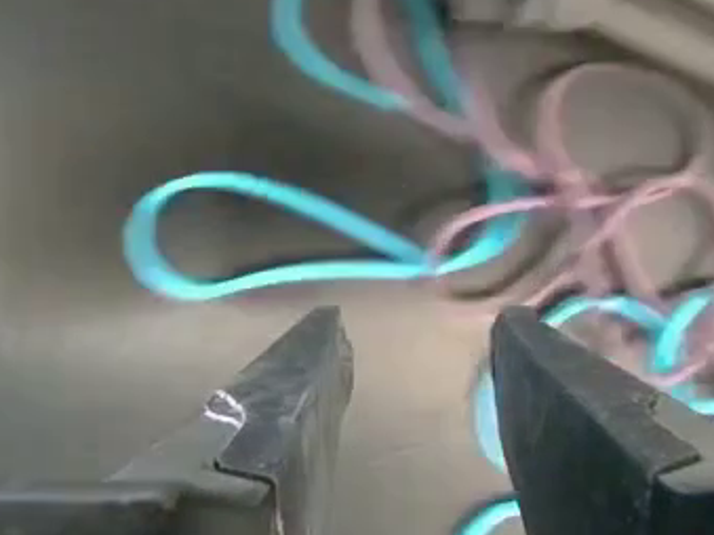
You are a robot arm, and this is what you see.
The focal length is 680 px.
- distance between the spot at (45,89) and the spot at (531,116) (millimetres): 115
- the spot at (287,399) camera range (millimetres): 73
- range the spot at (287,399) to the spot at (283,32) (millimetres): 108
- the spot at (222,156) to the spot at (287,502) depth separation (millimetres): 100
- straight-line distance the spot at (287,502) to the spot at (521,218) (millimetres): 133
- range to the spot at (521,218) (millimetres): 179
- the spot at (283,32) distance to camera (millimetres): 156
